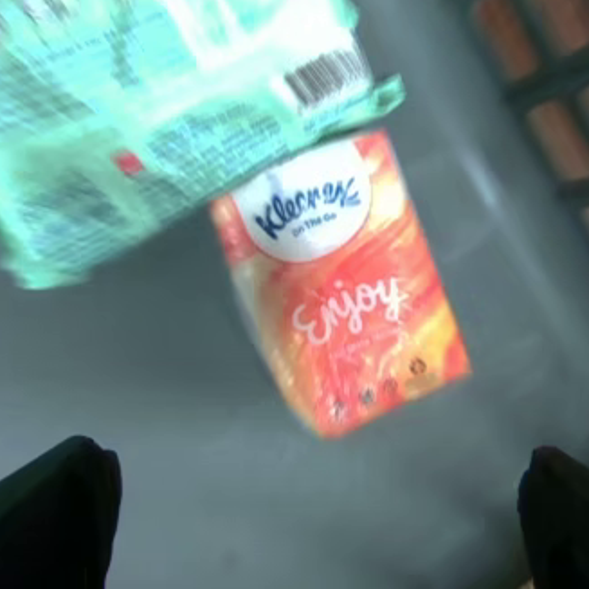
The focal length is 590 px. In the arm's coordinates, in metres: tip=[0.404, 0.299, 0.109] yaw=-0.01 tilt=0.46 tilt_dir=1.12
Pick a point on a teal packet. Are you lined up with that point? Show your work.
Teal packet: pixel (137, 65)
Going straight down, the gripper lands at: (251, 361)
Offset right in the picture ≈ -0.033 m
Offset up in the picture ≈ 0.082 m
Picture right, in the arm's axes = (cos(yaw), sin(yaw)) = (cos(-0.01), sin(-0.01)) = (1.000, -0.010)
Picture up, in the arm's axes = (-sin(yaw), cos(yaw)) = (0.010, 1.000)
Move = offset right × picture right + offset up × picture up = -0.033 × (1.000, -0.010) + 0.082 × (0.010, 1.000) = (-0.032, 0.082) m
New position = tip + move = (0.404, 0.299) + (-0.032, 0.082) = (0.372, 0.381) m
Length of the move = √((-0.032)² + 0.082²) = 0.088 m
Lined up (within 0.02 m)? 0.088 ≥ 0.02, so no
